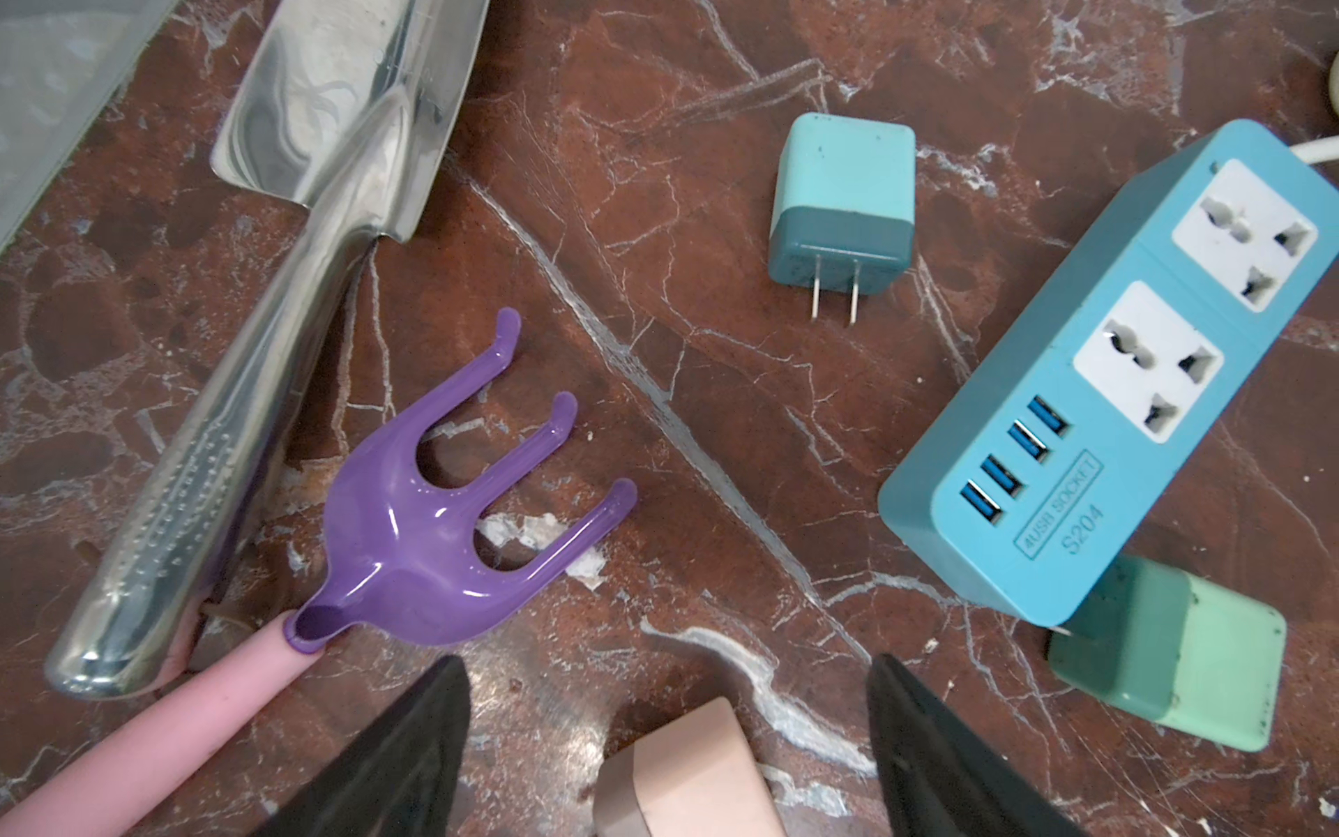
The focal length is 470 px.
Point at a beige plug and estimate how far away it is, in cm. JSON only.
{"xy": [684, 775], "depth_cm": 12.8}
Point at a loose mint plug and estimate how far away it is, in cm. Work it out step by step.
Pixel: (1174, 667)
Edge pixels: (1147, 720), (1202, 578)
Apparent span = √((1202 - 1147)² + (720 - 578)²) = 152 px
Real span ≈ 4.1 cm
Depth = focal length · real span / apparent span = 470 · 4.1 / 152 = 12.7 cm
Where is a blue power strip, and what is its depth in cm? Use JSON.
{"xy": [1086, 405], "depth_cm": 13.5}
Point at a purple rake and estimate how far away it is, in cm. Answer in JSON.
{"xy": [434, 536], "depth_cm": 15.0}
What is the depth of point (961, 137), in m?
0.176
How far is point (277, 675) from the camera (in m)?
0.140
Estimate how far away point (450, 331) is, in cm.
16.5
